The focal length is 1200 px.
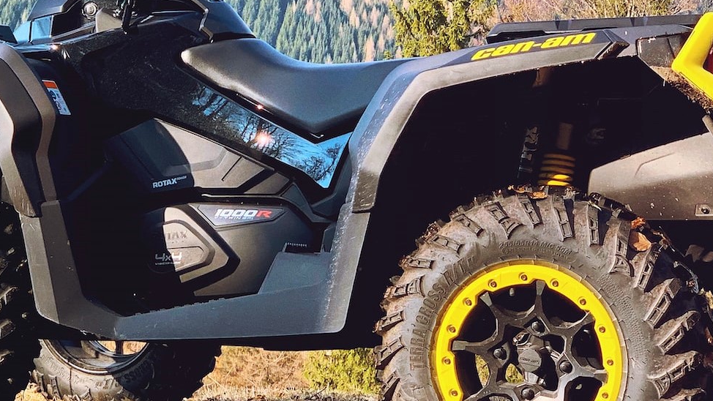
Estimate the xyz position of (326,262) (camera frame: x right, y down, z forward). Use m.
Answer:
(-0.12, 0.23, 4.51)

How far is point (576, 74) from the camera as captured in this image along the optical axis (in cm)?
416

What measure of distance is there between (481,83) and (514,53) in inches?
7.8

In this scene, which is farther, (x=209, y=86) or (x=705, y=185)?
(x=209, y=86)

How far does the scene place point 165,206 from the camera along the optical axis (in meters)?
5.03

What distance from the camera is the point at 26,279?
16.0 feet

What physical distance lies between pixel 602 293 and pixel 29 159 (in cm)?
234

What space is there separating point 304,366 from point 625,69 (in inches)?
1239

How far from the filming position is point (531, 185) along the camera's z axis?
173 inches

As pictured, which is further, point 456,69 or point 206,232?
point 206,232

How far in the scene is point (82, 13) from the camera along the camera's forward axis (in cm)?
537

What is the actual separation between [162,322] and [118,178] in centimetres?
79

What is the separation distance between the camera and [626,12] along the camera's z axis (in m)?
28.7

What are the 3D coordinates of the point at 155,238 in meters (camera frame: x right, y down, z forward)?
(-0.84, 0.16, 4.99)

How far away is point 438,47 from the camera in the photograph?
1240 inches

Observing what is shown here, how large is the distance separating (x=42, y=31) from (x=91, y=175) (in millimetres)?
815

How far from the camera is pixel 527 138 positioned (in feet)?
14.3

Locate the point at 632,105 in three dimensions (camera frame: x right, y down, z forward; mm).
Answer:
(942, -328, 4244)

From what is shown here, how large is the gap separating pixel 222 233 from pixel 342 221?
0.81 meters

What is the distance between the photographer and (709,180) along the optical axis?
4.02 meters
